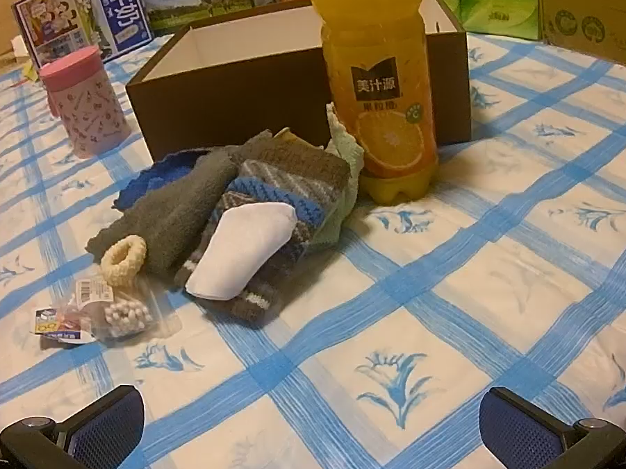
Express the location of the pink canister relative to the camera as a 3D vector in millimetres, with the axes being x right, y down, z forward.

(-308, -233, 611)

